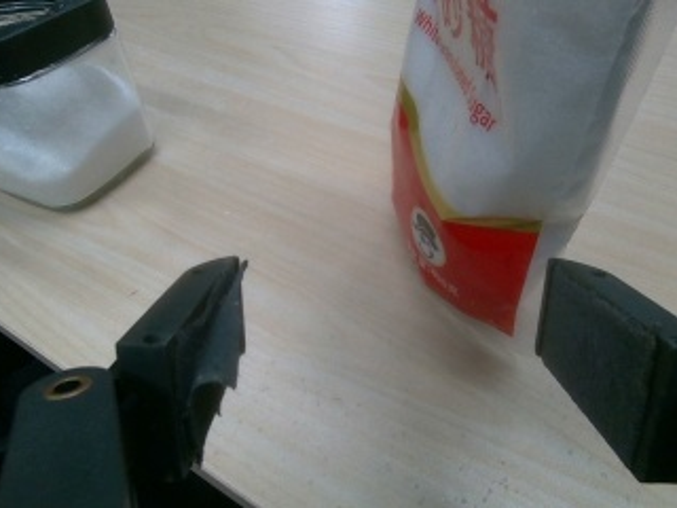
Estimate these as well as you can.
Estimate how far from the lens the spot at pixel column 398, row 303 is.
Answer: 19.1 centimeters.
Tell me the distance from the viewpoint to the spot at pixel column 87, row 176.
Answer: 22.5 centimeters.
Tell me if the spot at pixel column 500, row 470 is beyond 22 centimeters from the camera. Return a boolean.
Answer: False
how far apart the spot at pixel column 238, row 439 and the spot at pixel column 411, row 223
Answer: 9.8 centimeters.
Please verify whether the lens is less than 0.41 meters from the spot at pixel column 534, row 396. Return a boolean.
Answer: True
